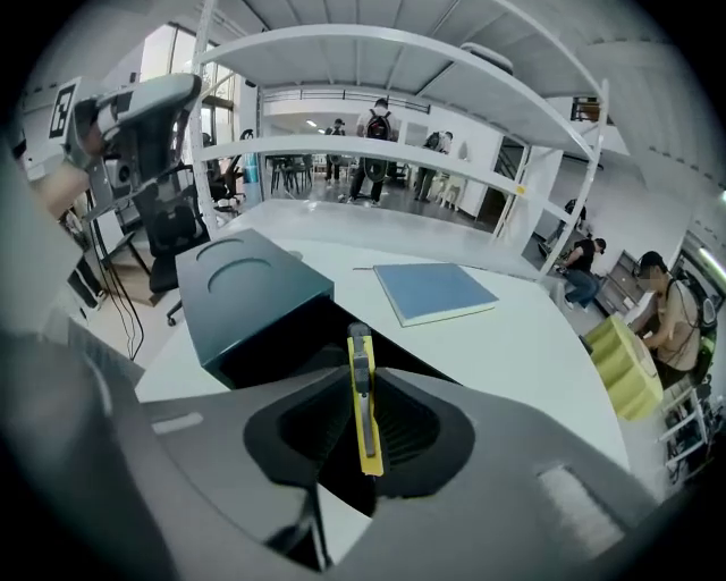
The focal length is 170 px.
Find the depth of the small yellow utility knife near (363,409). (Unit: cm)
Estimated at 9.7 centimeters.

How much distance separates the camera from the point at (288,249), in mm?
Estimated at 361 millimeters.

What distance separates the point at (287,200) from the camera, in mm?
Close to 1051 millimeters.

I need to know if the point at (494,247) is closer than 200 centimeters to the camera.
yes

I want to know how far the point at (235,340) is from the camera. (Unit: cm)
Maybe 11.5 centimeters.

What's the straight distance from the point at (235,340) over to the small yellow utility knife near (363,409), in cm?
About 11.1 centimeters, straight-line.

